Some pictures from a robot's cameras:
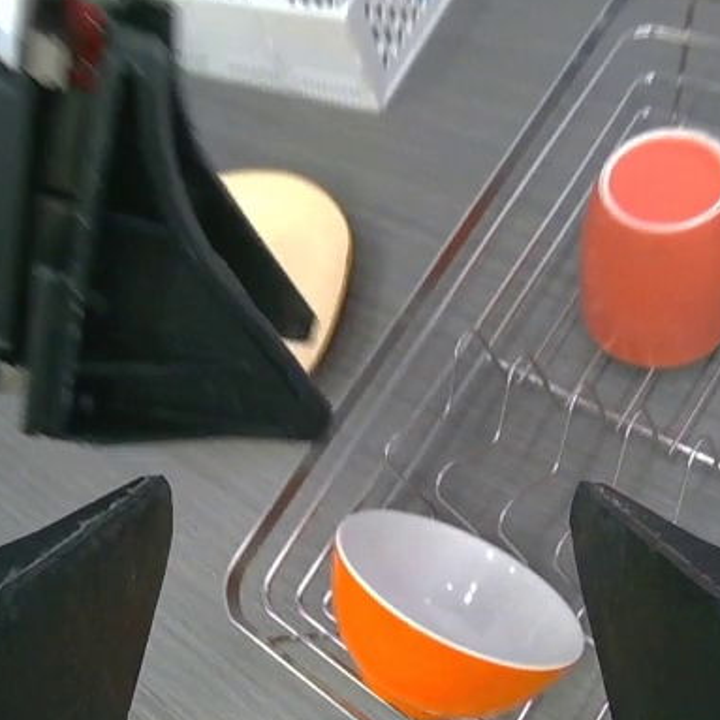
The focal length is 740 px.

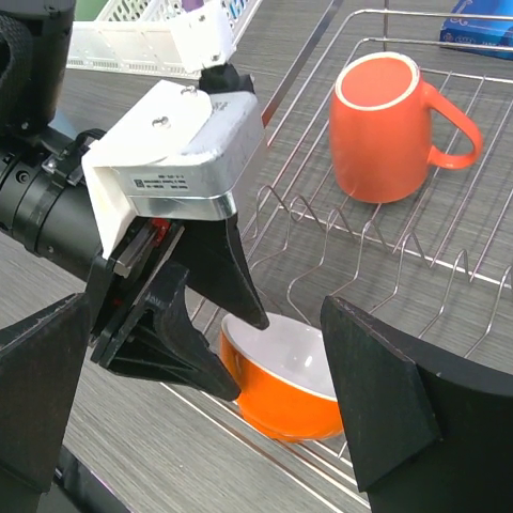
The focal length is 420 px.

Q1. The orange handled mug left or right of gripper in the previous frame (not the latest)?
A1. right

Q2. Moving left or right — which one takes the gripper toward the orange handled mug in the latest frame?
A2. right

